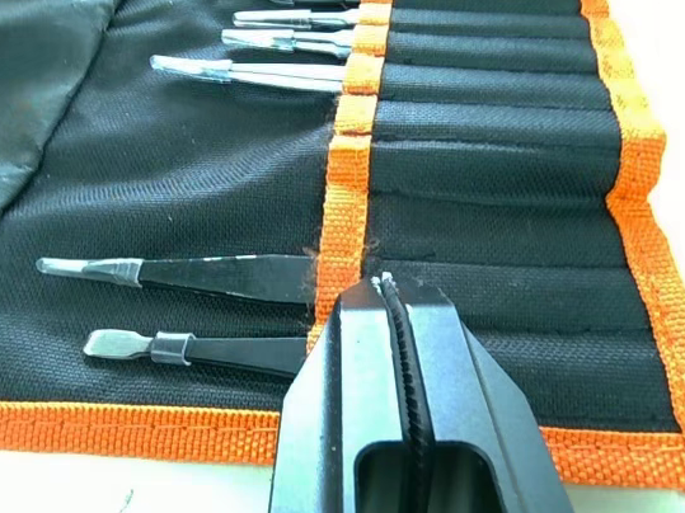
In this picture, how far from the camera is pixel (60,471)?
The depth is 91 millimeters.
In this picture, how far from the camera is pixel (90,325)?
The depth is 107 millimeters.
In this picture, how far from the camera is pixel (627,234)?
The depth is 109 millimeters.
